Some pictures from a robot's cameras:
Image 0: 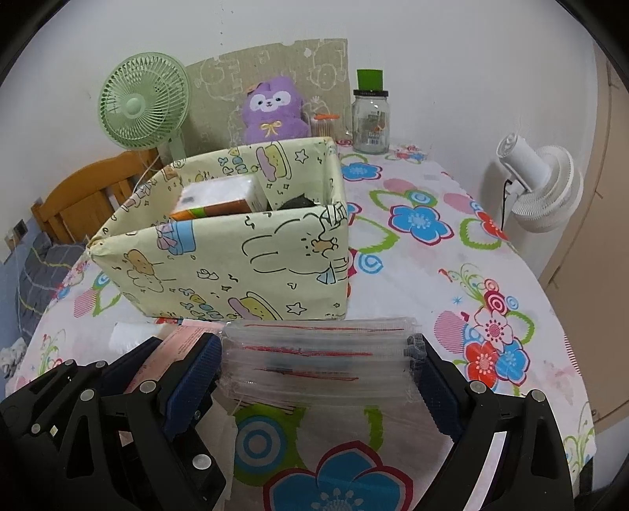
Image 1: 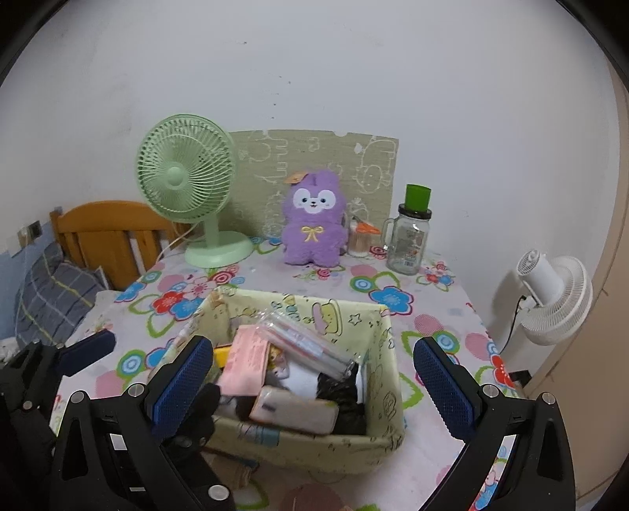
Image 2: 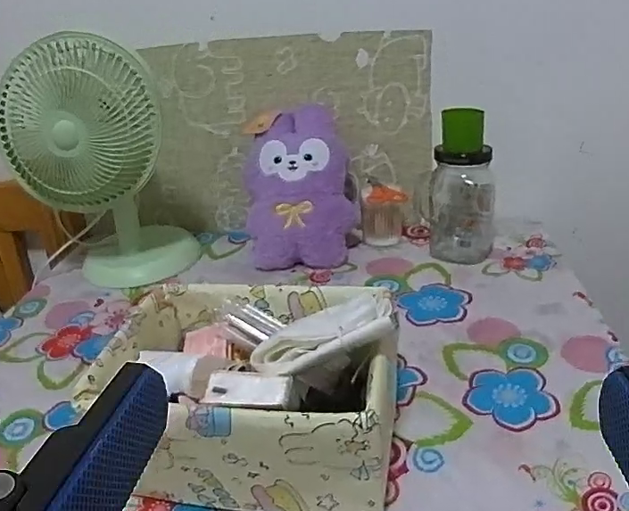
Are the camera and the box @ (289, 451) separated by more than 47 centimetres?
No
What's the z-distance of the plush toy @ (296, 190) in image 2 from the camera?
67.8 centimetres
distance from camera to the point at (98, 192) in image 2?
61.2 centimetres
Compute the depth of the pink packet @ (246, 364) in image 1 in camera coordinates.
20.5 centimetres
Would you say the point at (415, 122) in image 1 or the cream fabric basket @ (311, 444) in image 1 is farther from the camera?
The point at (415, 122) in image 1
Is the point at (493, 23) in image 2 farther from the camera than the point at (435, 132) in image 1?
Yes
